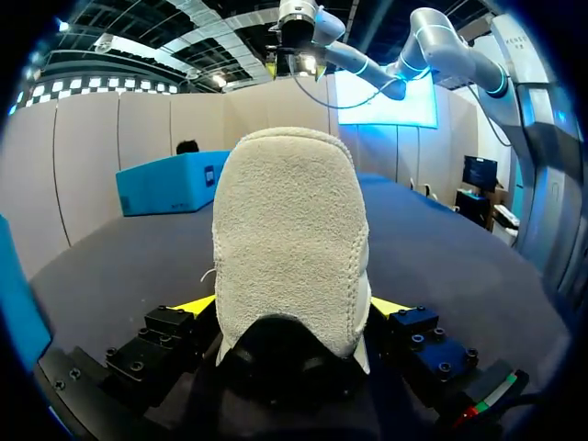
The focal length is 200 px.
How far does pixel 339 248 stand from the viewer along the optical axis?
0.06 meters

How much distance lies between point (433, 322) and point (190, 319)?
104 mm

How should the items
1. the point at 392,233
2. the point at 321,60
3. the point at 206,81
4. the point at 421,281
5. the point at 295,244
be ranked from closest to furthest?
the point at 295,244 → the point at 421,281 → the point at 392,233 → the point at 321,60 → the point at 206,81

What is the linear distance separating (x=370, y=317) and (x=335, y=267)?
0.164 feet

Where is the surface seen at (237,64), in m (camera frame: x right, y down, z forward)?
(-1.432, -4.198, 3.657)

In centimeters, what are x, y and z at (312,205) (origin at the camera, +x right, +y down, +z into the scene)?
(0.7, -0.6, 6.1)

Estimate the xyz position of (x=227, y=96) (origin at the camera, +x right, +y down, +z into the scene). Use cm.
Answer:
(-93.2, -185.6, 224.0)

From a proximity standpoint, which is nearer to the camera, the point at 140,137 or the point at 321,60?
the point at 321,60

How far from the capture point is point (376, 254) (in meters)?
0.22

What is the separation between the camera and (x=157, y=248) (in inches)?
9.80

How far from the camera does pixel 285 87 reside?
2000 mm

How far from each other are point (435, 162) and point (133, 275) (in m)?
2.58

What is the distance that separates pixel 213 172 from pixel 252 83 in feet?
17.17

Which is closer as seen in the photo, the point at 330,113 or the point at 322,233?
the point at 322,233

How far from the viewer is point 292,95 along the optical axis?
201.5cm

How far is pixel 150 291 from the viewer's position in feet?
0.51

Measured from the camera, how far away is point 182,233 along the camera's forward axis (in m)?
0.30

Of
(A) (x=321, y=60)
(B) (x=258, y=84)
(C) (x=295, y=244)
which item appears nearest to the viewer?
(C) (x=295, y=244)

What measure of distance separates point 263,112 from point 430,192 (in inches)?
85.82

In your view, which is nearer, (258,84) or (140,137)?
(140,137)

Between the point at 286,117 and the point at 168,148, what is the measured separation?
1.55 meters

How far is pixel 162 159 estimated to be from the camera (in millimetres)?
370

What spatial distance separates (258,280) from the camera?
61 mm
